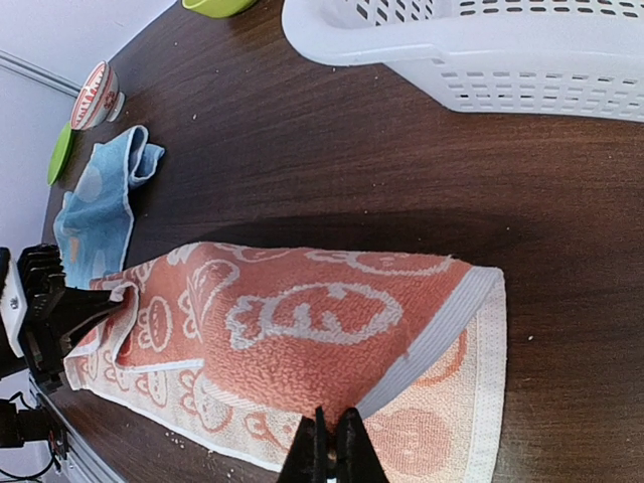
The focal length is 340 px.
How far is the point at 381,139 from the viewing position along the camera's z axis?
19.9 cm

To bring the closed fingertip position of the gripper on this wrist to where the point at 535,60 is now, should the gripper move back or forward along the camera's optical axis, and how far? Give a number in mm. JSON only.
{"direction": "back", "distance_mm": 26}

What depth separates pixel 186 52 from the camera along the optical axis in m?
0.358

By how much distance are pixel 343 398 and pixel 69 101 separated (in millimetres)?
998

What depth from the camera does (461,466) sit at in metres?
0.139

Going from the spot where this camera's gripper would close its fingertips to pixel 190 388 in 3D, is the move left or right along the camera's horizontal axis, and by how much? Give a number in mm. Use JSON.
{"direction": "left", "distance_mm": 110}

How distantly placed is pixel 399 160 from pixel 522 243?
0.083 metres

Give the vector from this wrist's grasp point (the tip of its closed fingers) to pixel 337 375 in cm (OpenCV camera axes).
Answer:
(0.1, -1.4, 0.3)

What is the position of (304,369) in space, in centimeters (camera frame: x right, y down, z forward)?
(-0.7, 3.9, 9.7)

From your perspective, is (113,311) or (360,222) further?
(113,311)

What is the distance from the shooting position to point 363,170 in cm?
20.2

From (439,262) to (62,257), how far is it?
0.589 metres

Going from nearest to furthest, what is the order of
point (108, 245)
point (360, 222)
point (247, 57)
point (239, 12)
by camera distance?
point (360, 222), point (247, 57), point (239, 12), point (108, 245)

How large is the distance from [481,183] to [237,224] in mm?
169

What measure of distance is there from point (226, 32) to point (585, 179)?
0.361 m

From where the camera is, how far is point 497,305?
0.489 feet

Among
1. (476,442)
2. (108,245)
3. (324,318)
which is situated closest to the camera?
(324,318)

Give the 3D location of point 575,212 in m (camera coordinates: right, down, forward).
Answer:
(0.122, -0.013, 0.137)

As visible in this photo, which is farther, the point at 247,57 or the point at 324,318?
the point at 247,57

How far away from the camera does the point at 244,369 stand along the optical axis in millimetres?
106

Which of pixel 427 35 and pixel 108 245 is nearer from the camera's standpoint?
pixel 427 35

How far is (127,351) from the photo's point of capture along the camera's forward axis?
283 mm

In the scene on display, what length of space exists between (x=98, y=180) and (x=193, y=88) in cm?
15.7

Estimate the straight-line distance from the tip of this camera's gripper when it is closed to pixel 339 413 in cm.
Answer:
0.7

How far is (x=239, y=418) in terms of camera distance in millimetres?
211

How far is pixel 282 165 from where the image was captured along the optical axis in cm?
23.5

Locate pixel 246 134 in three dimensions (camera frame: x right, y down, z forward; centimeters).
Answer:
(-6.6, -8.5, 26.2)
